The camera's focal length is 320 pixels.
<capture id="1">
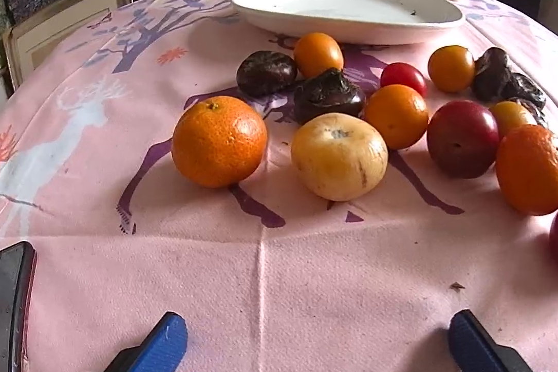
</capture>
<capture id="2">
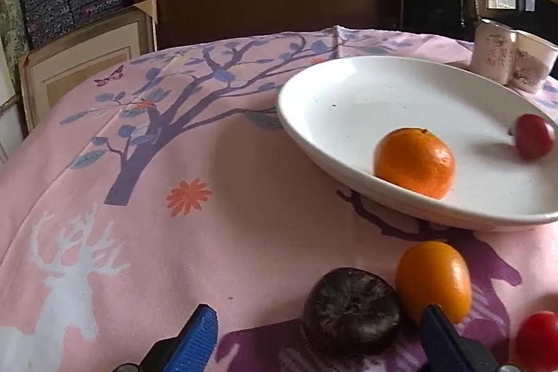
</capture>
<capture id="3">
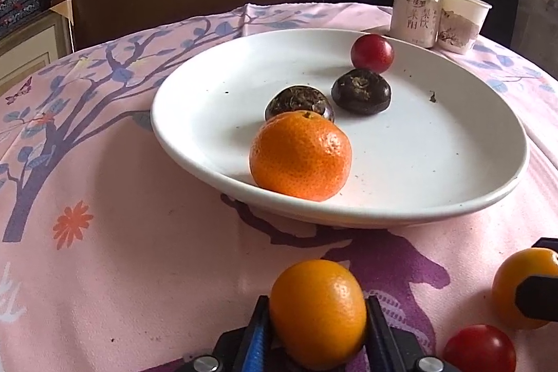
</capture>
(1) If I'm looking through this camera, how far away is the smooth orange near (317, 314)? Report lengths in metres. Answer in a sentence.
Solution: From where the picture was taken, the smooth orange near (317, 314) is about 0.096 m away.
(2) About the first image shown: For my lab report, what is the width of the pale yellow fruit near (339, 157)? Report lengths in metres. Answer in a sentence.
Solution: To grasp the pale yellow fruit near (339, 157), the gripper must open about 0.040 m.
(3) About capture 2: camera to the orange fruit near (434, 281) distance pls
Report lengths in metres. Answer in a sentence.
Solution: The orange fruit near (434, 281) lies at roughly 0.119 m from the camera.
